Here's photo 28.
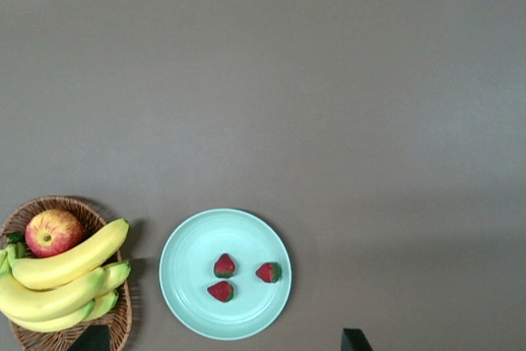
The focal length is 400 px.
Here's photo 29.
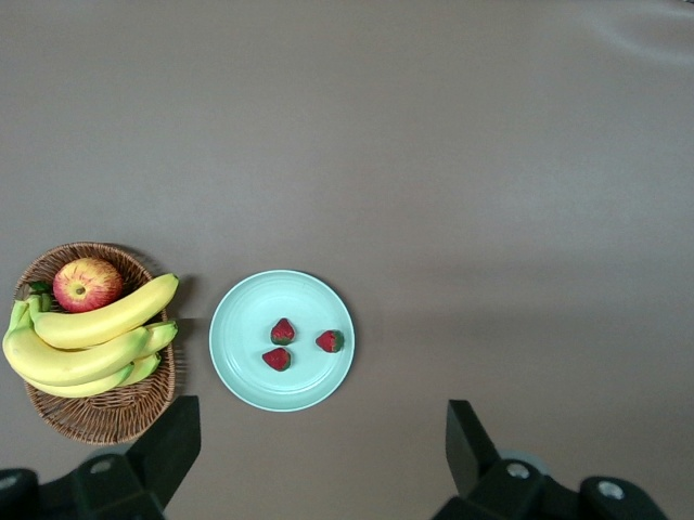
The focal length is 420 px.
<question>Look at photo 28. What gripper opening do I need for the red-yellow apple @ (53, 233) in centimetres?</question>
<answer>7.8 cm.</answer>
